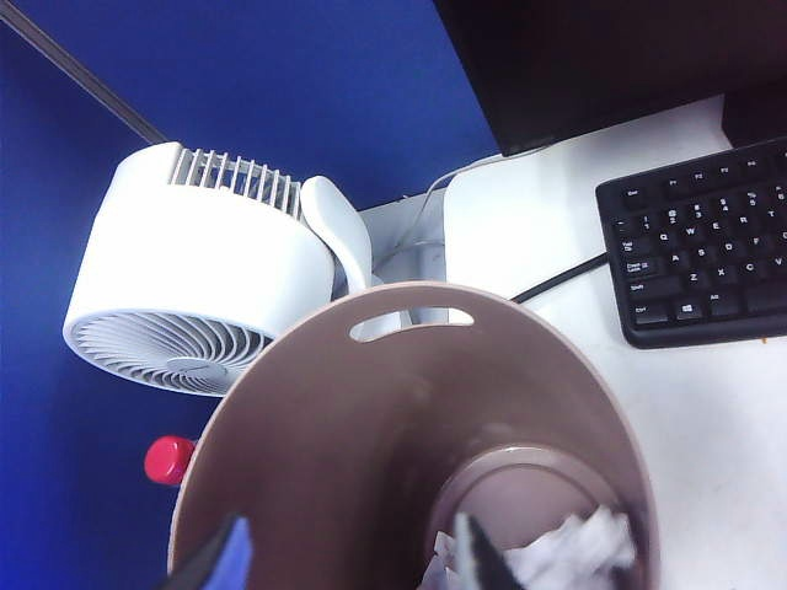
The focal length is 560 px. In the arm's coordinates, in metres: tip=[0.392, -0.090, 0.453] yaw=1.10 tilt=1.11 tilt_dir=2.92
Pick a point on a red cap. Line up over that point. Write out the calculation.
Red cap: pixel (170, 460)
Going straight down, the gripper lands: below the image
Error right in the image ≈ -0.264 m
Error up in the image ≈ 0.084 m
Image right, in the arm's axes = (cos(yaw), sin(yaw)) = (cos(1.10), sin(1.10)) = (0.454, 0.891)
Image up, in the arm's axes = (-sin(yaw), cos(yaw)) = (-0.891, 0.454)
Move = error right × image right + error up × image up = -0.264 × (0.454, 0.891) + 0.084 × (-0.891, 0.454) = (-0.195, -0.197) m
Goal = tip + move = (0.392, -0.090) + (-0.195, -0.197) = (0.197, -0.287) m
Distance to move = √((-0.195)² + (-0.197)²) = 0.277 m
Lined up to begin with (within 0.02 m)? 0.277 ≥ 0.02, so no
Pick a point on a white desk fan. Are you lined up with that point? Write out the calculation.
White desk fan: pixel (186, 284)
Going straight down, the gripper lands: below the image
Error right in the image ≈ -0.223 m
Error up in the image ≈ 0.185 m
Image right, in the arm's axes = (cos(yaw), sin(yaw)) = (cos(1.10), sin(1.10)) = (0.454, 0.891)
Image up, in the arm's axes = (-sin(yaw), cos(yaw)) = (-0.891, 0.454)
Move = error right × image right + error up × image up = -0.223 × (0.454, 0.891) + 0.185 × (-0.891, 0.454) = (-0.266, -0.115) m
Goal = tip + move = (0.392, -0.090) + (-0.266, -0.115) = (0.126, -0.205) m
Distance to move = √((-0.266)² + (-0.115)²) = 0.290 m
Lined up (within 0.02 m)? 0.290 ≥ 0.02, so no
